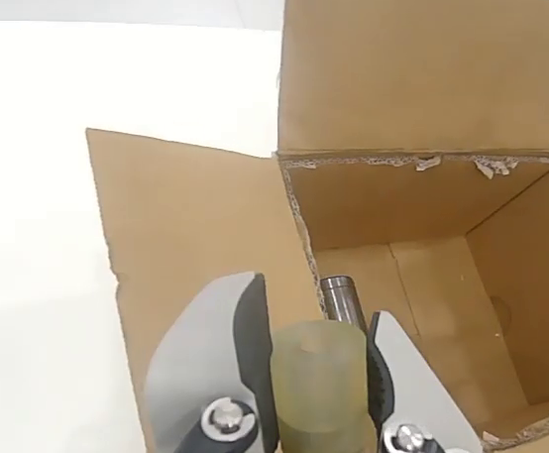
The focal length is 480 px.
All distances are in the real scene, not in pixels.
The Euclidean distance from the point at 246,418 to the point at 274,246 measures 8.4 in.
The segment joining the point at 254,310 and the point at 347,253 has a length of 15.9 in.
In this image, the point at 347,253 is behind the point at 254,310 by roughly 15.5 in.
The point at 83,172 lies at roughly 18.7 in from the camera.
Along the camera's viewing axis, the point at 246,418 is 3.3 in out.
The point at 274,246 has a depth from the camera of 11.7 in.
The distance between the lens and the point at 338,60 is 12.7 in.
